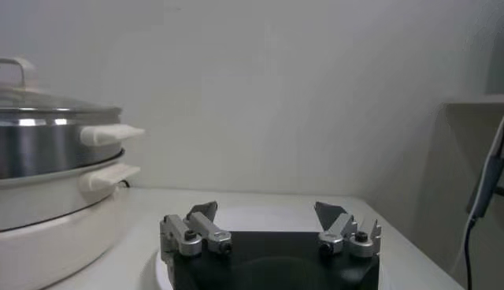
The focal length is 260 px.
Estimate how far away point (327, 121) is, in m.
0.674
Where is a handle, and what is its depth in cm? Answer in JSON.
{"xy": [98, 180], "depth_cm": 32.7}
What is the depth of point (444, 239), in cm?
73.4
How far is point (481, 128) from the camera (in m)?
0.675
